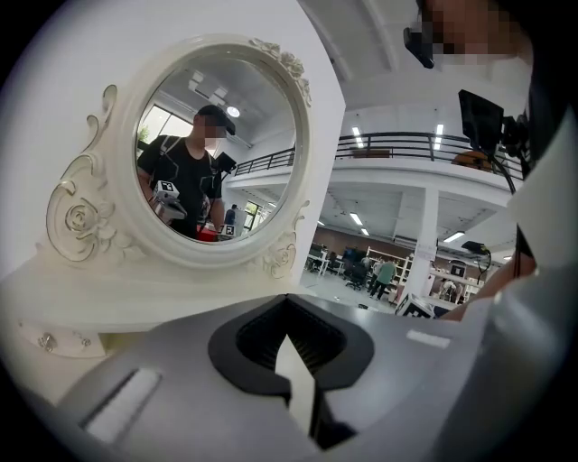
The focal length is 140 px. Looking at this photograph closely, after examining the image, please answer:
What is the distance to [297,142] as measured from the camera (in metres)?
0.462

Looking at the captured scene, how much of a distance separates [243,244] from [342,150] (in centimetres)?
337.1

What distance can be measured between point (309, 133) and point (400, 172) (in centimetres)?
240.7

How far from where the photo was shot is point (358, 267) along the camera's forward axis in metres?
5.045

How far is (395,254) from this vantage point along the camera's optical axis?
4.562 m

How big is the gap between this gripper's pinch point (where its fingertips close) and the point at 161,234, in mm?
250

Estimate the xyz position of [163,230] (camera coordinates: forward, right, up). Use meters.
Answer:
(0.198, -0.222, -0.003)

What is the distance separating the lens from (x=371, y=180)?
2.150 m

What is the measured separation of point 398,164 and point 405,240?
13.143ft

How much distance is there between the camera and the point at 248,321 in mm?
66

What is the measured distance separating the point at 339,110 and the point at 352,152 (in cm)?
252.0

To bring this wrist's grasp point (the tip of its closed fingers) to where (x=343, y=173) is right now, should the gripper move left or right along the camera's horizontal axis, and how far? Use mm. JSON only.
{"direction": "right", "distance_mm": 1159}

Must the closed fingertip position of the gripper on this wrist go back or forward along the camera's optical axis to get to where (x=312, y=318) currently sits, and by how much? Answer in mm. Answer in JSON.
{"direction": "back", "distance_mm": 37}

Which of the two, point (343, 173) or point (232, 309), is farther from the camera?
point (343, 173)

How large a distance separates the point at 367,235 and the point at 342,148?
3970 millimetres

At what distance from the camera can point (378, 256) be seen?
490.9cm

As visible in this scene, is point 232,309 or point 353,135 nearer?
point 232,309

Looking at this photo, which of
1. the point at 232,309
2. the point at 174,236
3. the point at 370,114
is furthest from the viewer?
the point at 370,114

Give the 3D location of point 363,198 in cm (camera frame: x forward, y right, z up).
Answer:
(318.2, 199.1, 79.9)

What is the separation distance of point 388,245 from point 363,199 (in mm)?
2984

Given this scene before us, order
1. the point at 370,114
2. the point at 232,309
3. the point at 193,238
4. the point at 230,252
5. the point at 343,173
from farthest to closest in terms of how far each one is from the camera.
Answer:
the point at 370,114
the point at 343,173
the point at 230,252
the point at 193,238
the point at 232,309

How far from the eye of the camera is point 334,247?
217.31 inches

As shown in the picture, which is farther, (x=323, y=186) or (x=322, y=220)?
(x=322, y=220)

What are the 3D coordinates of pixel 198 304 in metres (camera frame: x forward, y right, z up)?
(0.240, -0.186, -0.161)

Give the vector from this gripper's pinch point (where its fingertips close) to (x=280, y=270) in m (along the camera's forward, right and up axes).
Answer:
(0.360, -0.027, -0.092)

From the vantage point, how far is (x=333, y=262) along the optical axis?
5637 mm

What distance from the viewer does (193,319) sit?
6.0 centimetres
